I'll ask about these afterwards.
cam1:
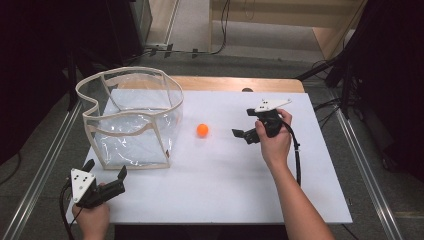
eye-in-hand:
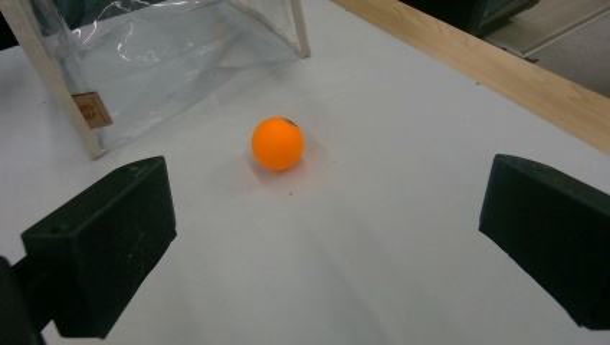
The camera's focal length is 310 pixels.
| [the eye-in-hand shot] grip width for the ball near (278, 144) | 4.1 cm |
